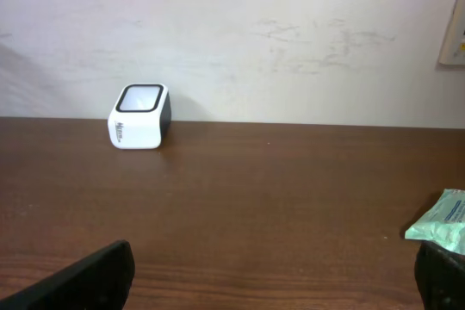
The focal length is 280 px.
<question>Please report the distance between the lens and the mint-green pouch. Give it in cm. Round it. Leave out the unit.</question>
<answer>30</answer>
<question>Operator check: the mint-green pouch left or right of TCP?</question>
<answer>right</answer>
